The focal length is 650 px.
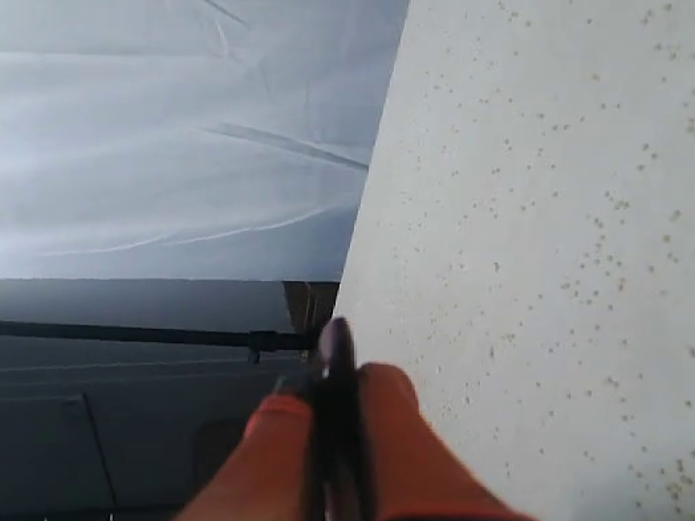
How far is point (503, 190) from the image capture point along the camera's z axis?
26.1cm

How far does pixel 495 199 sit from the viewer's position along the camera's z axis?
27.0 cm

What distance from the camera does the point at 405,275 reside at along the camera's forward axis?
0.396m

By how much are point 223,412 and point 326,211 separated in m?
1.059

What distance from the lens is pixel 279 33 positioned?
545 mm

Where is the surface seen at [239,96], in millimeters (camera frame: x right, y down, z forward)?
(-98, -150, 589)

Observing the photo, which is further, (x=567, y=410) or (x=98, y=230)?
(x=98, y=230)

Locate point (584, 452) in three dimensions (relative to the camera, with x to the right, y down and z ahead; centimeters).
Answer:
(7.3, 6.0, 20.8)

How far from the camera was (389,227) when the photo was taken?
1.434 ft

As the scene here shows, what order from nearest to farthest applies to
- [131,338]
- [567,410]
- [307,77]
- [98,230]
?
[567,410] → [307,77] → [98,230] → [131,338]

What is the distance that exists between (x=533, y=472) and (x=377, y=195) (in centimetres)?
26.7

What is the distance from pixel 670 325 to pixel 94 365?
139.5cm

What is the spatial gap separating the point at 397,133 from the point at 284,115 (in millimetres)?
217

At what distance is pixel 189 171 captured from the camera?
0.650 meters

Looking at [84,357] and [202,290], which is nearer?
[202,290]

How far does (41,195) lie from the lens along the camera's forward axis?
655mm

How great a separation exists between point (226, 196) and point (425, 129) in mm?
360

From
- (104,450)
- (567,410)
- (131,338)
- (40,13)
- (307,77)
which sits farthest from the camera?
(104,450)

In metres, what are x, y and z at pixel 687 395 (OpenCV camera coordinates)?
(0.082, 0.033, 0.163)

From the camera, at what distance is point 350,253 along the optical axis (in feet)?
1.852

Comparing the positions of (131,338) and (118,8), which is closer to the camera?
(118,8)

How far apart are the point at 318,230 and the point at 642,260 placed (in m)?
0.549

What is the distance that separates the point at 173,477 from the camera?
6.111 feet
